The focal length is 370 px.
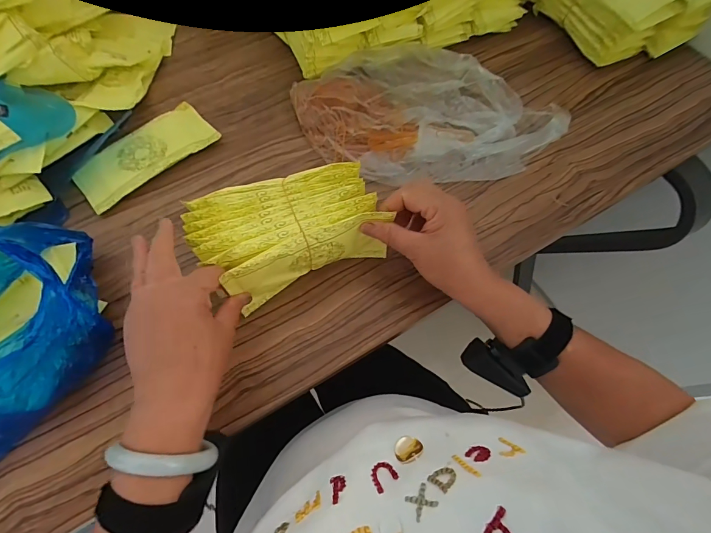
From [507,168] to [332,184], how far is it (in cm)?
24.4

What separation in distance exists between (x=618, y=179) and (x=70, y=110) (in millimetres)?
695

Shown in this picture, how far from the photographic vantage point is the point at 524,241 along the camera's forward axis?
430 millimetres

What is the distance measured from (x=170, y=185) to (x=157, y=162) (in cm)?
3.5

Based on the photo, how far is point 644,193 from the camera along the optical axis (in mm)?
582

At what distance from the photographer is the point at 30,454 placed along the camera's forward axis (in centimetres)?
33.5

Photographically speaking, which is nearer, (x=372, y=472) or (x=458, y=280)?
(x=372, y=472)

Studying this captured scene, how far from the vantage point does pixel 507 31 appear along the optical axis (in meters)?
0.584

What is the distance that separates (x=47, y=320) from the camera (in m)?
0.308

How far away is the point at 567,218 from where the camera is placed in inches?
17.48

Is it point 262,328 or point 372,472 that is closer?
point 372,472

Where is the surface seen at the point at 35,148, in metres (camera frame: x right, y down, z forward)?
(-0.373, -0.138, 0.428)

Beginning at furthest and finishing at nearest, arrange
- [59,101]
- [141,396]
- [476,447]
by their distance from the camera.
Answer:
[59,101] > [141,396] > [476,447]

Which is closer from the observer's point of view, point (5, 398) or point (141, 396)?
point (141, 396)

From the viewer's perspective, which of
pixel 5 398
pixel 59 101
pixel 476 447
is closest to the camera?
pixel 476 447

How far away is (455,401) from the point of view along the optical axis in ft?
1.880

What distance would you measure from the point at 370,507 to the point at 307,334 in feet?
0.620

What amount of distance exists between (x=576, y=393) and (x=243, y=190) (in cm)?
35.8

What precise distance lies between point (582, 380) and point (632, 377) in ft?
0.127

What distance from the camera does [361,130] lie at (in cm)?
46.9

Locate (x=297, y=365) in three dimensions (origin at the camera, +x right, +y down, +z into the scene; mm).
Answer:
(-59, 101, 373)

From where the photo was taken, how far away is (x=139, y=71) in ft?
1.728

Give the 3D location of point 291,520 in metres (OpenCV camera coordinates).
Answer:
(-0.040, 0.159, 0.230)
